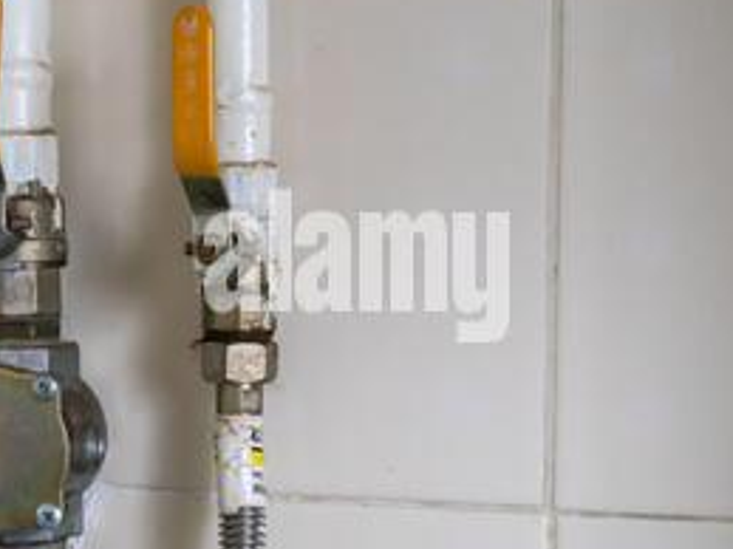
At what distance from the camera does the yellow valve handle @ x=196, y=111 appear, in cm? 59.1 cm
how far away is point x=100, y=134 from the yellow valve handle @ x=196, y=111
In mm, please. 84 mm
